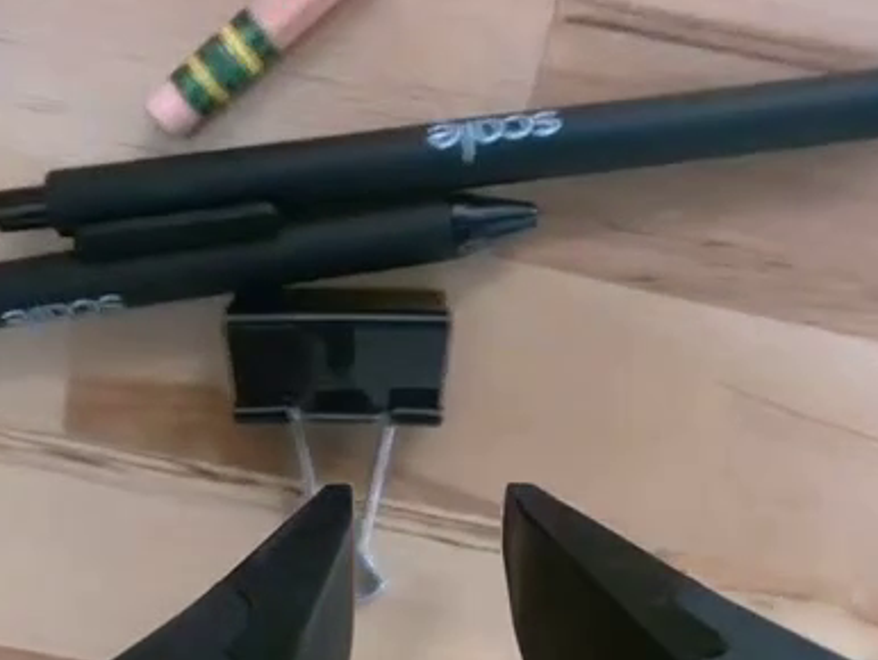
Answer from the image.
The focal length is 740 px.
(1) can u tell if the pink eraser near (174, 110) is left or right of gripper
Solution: Left
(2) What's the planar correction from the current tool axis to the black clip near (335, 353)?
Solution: Left by 1.6 cm / up by 2.1 cm
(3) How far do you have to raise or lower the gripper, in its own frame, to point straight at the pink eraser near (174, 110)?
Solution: Up by 5.6 cm
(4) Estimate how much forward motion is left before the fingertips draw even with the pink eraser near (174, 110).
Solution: 1.7 cm
